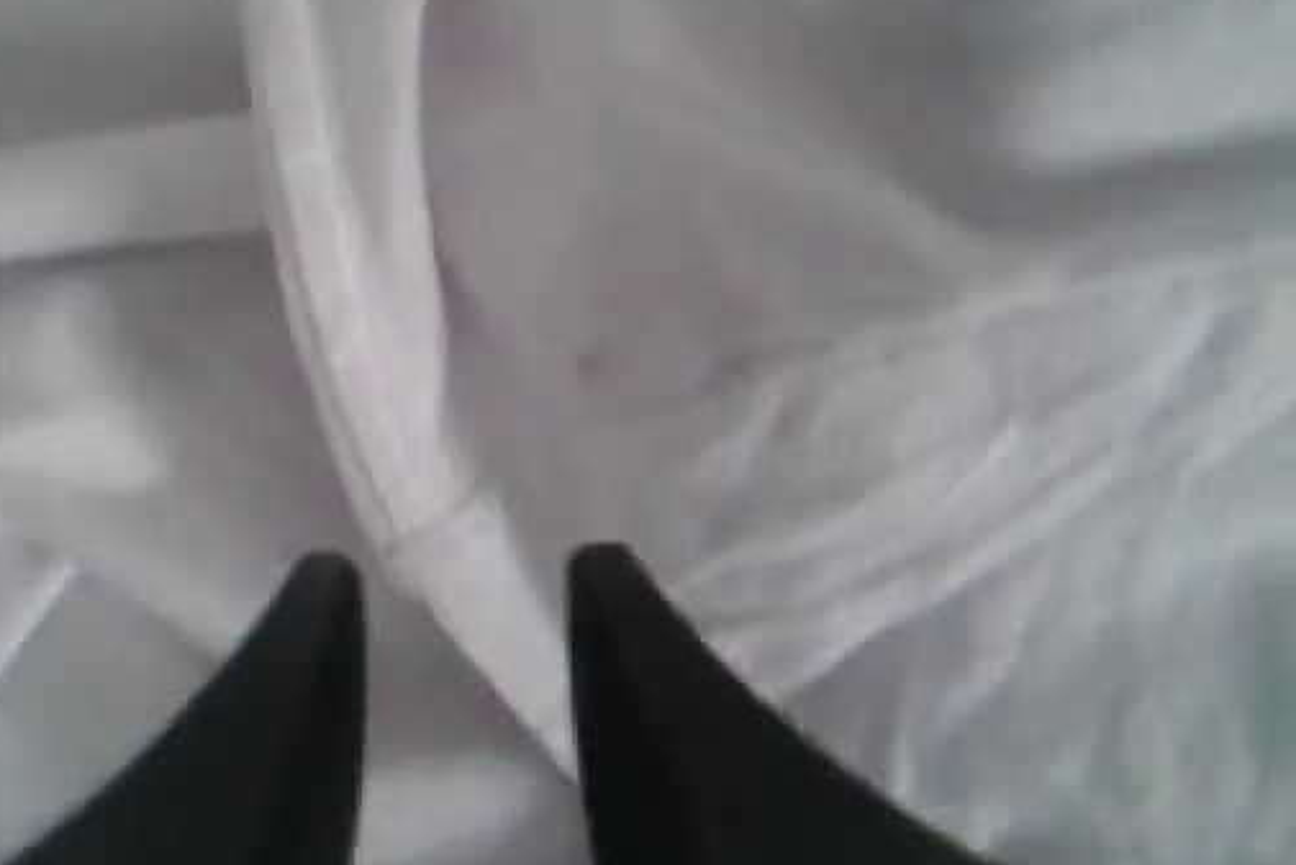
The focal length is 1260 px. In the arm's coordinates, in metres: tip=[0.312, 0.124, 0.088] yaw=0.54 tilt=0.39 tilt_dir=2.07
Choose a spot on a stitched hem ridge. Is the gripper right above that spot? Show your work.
Stitched hem ridge: at (334, 306)
Where the gripper would land: (447, 503)
Gap right in the picture ≈ -0.020 m
Gap up in the picture ≈ 0.033 m
Picture right, in the arm's axes = (cos(yaw), sin(yaw)) = (cos(0.54), sin(0.54)) = (0.858, 0.514)
Picture up, in the arm's axes = (-sin(yaw), cos(yaw)) = (-0.514, 0.858)
Move = gap right × picture right + gap up × picture up = -0.020 × (0.858, 0.514) + 0.033 × (-0.514, 0.858) = (-0.034, 0.018) m
Target = tip + move = (0.312, 0.124) + (-0.034, 0.018) = (0.278, 0.142) m
Length of the move = √((-0.034)² + 0.018²) = 0.038 m
Lined up (within 0.02 m)? 0.038 ≥ 0.02, so no
